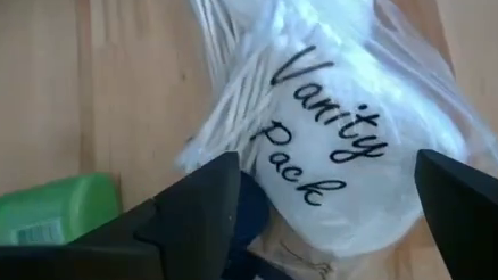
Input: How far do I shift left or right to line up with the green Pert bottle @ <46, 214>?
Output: 12.1 centimetres left.
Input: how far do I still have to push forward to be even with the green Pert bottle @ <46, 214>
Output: 3.5 centimetres.
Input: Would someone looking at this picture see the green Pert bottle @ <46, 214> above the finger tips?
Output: No.
